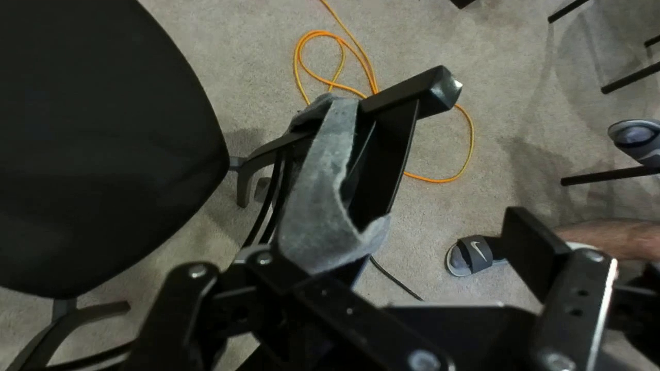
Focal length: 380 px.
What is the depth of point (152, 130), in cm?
60.8
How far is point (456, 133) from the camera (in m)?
1.371
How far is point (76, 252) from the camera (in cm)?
56.8
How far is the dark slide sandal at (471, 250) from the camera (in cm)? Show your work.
Physical span ≈ 11.5 cm
Opposite edges: (467, 237), (478, 271)
Span in pixels = √((478 − 467)² + (271 − 237)²) = 36 px
Depth = focal length × physical span ÷ span in pixels = 380 × 11.5 ÷ 36 = 121.4 cm
